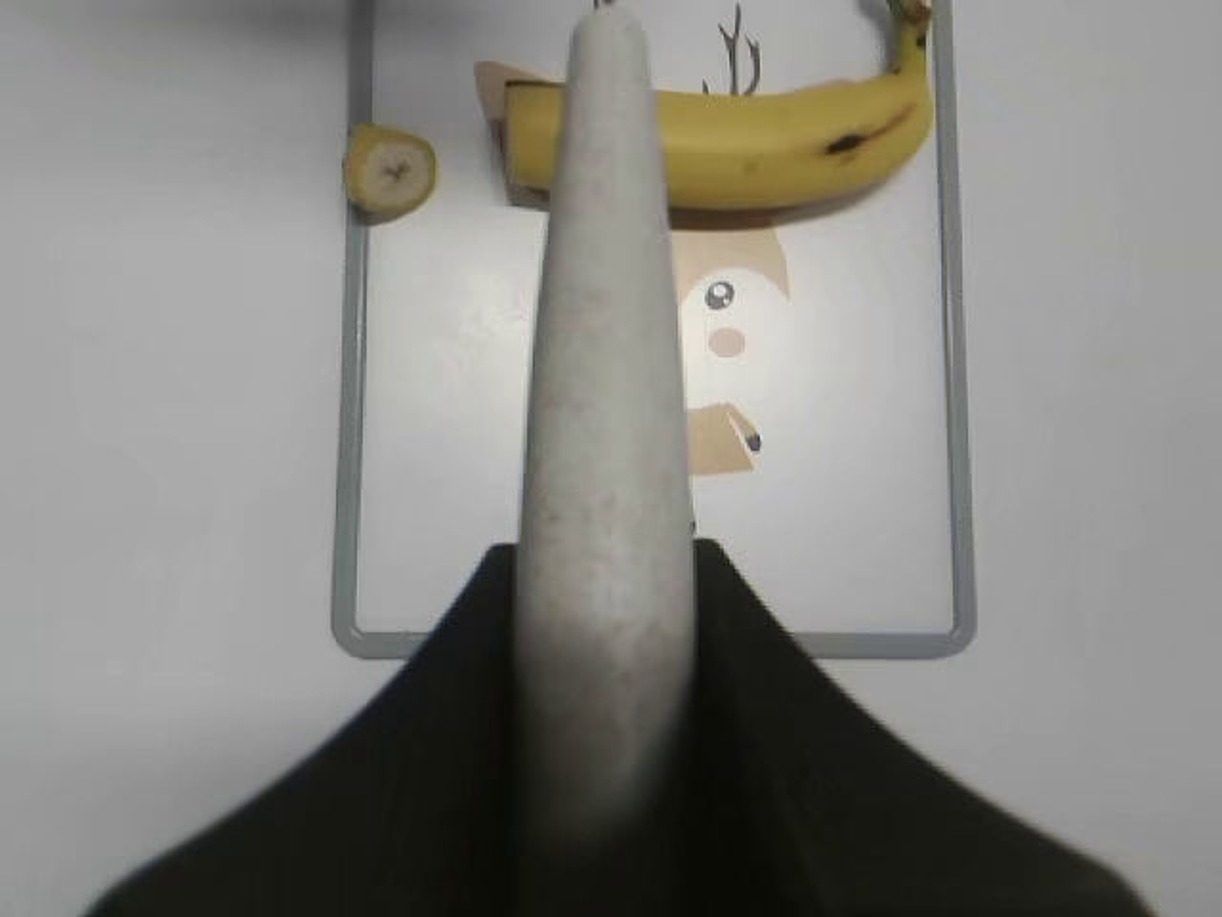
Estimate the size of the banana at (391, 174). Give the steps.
Actual size ≈ 3.0 cm
Endpoints: (346, 164), (434, 184)
Apparent size = √((434 - 346)² + (184 - 164)²) = 90 px
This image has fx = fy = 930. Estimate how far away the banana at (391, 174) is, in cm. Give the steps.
Distance from the camera = focal length × actual size / apparent size = 930 × 3.0 / 90 = 31.0 cm
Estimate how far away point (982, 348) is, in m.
0.351
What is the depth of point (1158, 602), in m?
0.346
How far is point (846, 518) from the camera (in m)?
0.337
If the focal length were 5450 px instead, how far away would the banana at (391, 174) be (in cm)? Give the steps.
Distance from the camera = focal length × actual size / apparent size = 5450 × 3.0 / 90 = 181.7 cm
